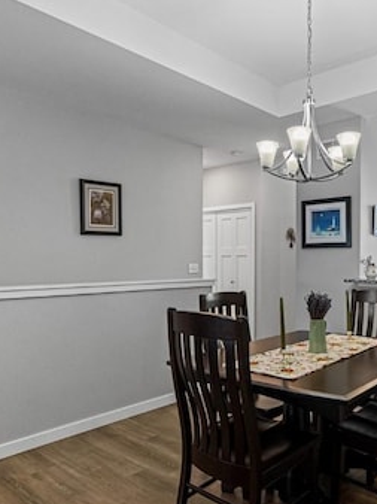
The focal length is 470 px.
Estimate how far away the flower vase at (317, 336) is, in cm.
243.8
